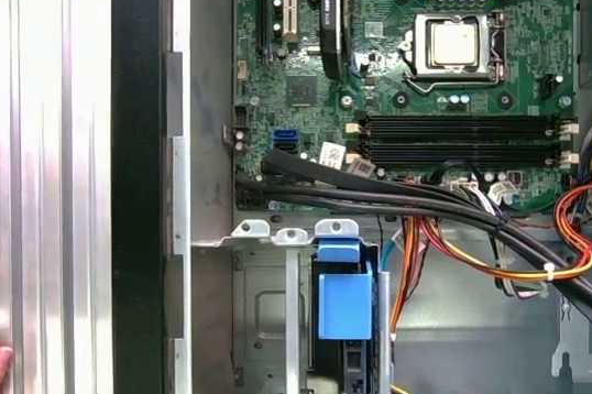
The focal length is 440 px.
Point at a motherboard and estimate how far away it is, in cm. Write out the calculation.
Pixel: (373, 74)
Opposite edges: (236, 90), (572, 90)
Apparent size = 572 − 236 = 336 px
Physical size ≈ 24.3 cm
Depth = focal length × physical size ÷ apparent size = 440 × 24.3 ÷ 336 = 31.8 cm
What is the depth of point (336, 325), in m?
0.173
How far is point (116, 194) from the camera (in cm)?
15.7
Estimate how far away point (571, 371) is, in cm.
27.3
